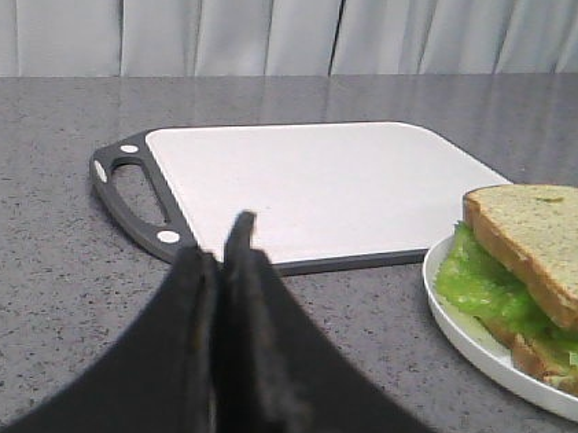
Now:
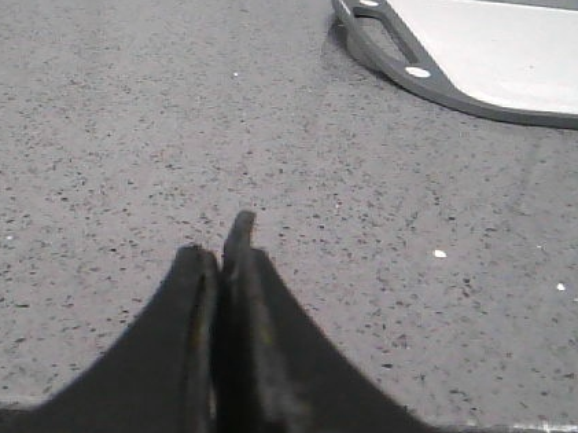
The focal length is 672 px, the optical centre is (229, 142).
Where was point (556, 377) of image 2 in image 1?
out of view
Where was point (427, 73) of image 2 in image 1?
[177, 236]
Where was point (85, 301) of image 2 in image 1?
out of view
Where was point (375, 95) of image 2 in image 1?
[130, 271]
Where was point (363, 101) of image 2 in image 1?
[117, 281]
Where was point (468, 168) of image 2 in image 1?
hidden
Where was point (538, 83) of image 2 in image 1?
[272, 227]
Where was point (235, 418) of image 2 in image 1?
on the gripper
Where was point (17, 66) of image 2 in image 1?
out of view
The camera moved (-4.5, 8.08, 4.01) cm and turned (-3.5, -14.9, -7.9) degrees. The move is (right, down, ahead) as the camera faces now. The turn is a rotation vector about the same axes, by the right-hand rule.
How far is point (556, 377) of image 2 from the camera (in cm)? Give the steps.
Same point in image 1: out of view, so can't triangulate
Depth by eye ≈ 20.8 cm
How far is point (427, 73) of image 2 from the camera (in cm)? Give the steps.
Same point in image 1: (177, 236)
Lens distortion: small
Without the rotation = (177, 236) rotated by (3.5, 14.9, 7.9) degrees = (343, 199)
Disparity in y = 199 − 73 = 126 px
Pixels from centre = 199 − 142 = 57 px
Depth = (focal length × move down − pixels from centre × move ahead) ÷ disparity = (672 × 8.08 − 57 × 4.01) ÷ 126 = (5429.76 − 228.57) ÷ 126 = 5201.19 ÷ 126 = 41.3 cm
